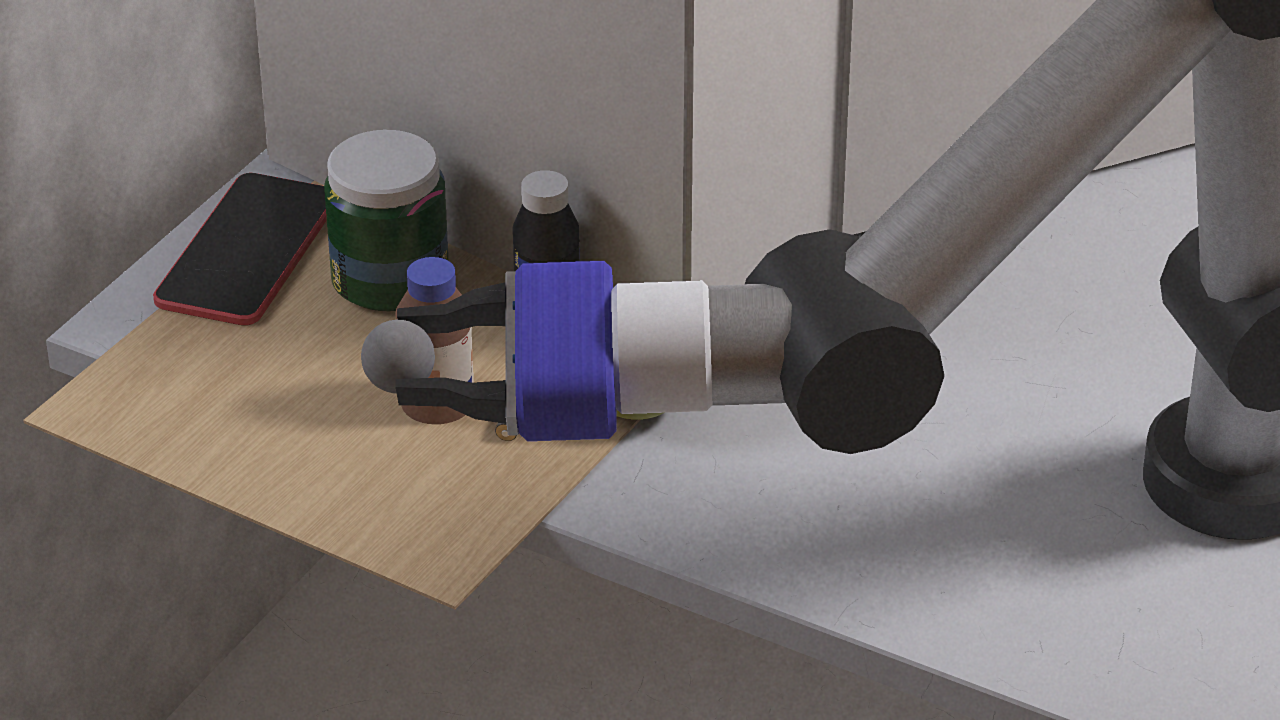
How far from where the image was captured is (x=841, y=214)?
7.267 feet

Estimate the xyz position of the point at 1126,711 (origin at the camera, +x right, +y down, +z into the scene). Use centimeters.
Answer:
(28.0, 20.2, 186.9)

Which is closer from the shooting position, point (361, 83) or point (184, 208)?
point (361, 83)

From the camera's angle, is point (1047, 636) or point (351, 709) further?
point (351, 709)

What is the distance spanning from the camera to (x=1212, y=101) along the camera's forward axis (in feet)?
5.953

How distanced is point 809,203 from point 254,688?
45.61 inches

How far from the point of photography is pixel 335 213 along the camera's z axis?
2125mm

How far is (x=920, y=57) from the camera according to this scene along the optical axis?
2159 millimetres

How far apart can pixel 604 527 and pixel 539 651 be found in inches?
47.50

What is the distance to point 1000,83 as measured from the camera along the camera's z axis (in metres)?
2.203

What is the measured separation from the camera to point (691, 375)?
5.637ft

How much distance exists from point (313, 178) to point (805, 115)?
372mm

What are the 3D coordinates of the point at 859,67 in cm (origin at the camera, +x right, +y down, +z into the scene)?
(14.5, -19.3, 214.2)

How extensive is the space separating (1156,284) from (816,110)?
0.263 meters

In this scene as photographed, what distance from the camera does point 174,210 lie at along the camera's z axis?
9.331 ft

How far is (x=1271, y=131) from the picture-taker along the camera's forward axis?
1.815 m

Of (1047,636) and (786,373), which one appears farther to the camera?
(1047,636)
